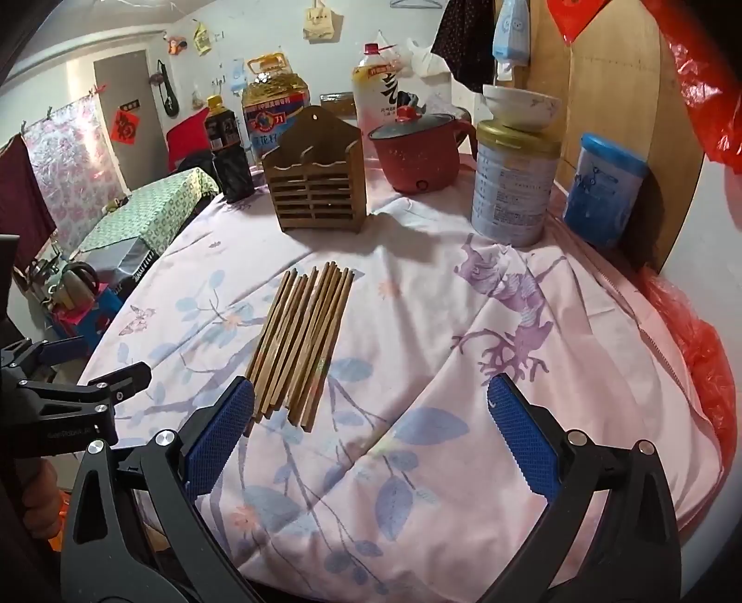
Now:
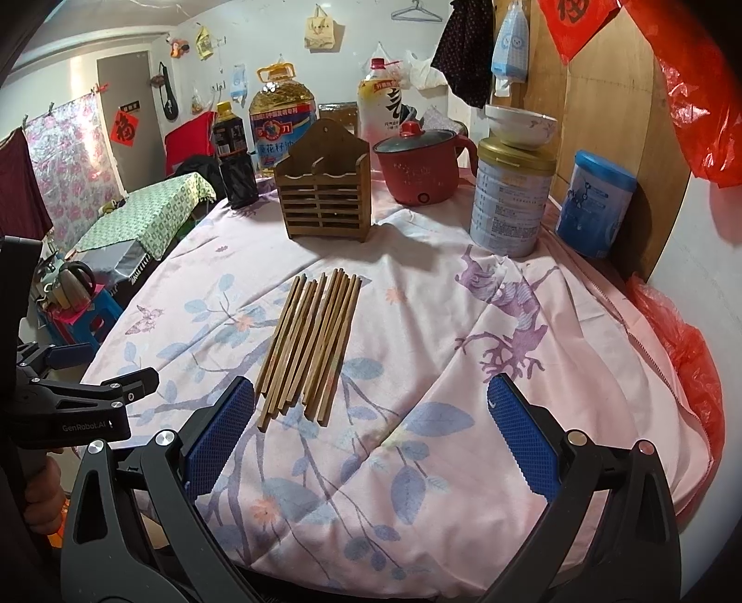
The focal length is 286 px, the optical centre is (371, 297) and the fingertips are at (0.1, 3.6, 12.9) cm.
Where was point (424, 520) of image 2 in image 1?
[409, 537]
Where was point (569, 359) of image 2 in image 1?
[576, 359]
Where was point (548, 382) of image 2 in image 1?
[553, 386]
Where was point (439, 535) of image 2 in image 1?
[424, 552]
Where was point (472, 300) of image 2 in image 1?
[472, 293]
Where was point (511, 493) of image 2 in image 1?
[506, 508]
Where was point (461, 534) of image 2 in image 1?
[448, 552]
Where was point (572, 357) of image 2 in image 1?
[579, 357]
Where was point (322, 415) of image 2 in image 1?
[306, 420]
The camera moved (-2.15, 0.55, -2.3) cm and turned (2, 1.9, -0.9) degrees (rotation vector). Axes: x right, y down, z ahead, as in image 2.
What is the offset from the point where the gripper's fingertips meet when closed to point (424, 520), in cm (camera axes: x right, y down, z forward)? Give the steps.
Same point in image 1: (409, 537)
Lens distortion: too large to triangulate
Depth ≈ 17.0 cm
Right of the camera ≈ 4.1 cm
Down from the camera ≈ 17.5 cm
Offset = (right, down, depth) - fingertips = (4.1, 17.5, 17.0) - (0.1, 3.6, 12.9) = (4.0, 13.9, 4.1) cm
Between the fingers? no
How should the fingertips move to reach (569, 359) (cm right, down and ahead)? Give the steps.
Same point in image 1: (576, 359)
Lens distortion: too large to triangulate
Depth ≈ 25.0 cm
Right of the camera ≈ 21.4 cm
Down from the camera ≈ 6.7 cm
Offset = (right, down, depth) - fingertips = (21.4, 6.7, 25.0) - (0.1, 3.6, 12.9) = (21.3, 3.1, 12.1) cm
Between the fingers? no
